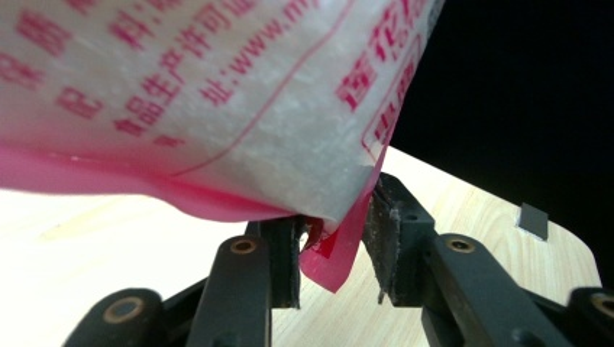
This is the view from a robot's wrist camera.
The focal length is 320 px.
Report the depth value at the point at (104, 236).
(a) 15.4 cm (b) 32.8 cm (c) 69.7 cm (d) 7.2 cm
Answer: (a) 15.4 cm
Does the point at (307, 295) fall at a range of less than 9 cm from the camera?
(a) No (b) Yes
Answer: (a) No
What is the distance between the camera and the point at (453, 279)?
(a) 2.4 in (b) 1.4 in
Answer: (a) 2.4 in
